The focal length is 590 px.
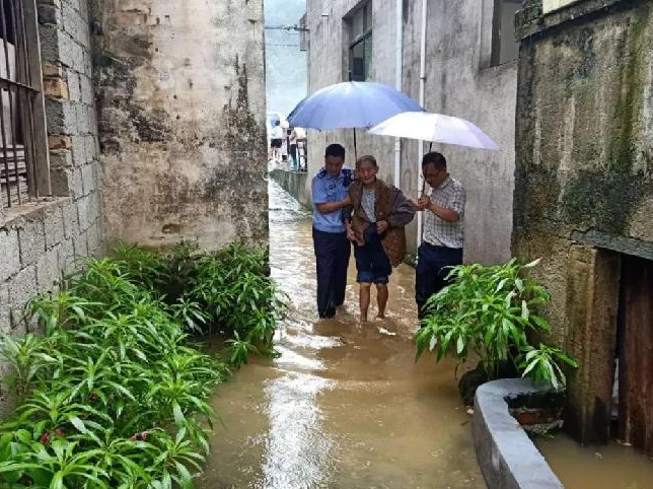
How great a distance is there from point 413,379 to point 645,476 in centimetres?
181

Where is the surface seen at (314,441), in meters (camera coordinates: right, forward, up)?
(-0.07, 3.67, -1.23)

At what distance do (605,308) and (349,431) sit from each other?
1.73 m

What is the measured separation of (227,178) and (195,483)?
318cm

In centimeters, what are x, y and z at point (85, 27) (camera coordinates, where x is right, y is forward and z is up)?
(-205, 499, 184)

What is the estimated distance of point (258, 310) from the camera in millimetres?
5155

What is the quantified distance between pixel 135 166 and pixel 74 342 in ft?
8.95

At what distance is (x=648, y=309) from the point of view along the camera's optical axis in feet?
10.4

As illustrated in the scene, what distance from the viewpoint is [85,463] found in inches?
89.2

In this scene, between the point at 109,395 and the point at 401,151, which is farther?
the point at 401,151

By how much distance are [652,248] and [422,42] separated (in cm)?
560

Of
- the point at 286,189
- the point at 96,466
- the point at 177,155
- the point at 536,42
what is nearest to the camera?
the point at 96,466

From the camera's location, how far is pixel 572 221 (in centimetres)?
344

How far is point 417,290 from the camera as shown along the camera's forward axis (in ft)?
17.8

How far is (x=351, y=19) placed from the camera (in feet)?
37.6

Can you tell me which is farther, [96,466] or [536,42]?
[536,42]

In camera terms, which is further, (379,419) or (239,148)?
(239,148)

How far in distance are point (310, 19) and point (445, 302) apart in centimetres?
1209

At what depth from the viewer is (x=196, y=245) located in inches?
225

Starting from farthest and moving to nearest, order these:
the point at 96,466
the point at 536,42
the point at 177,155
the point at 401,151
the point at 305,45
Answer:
the point at 305,45
the point at 401,151
the point at 177,155
the point at 536,42
the point at 96,466

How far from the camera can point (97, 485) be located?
2157 mm

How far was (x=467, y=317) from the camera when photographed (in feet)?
12.4

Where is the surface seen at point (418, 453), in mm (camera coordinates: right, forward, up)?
(546, 3492, -1245)
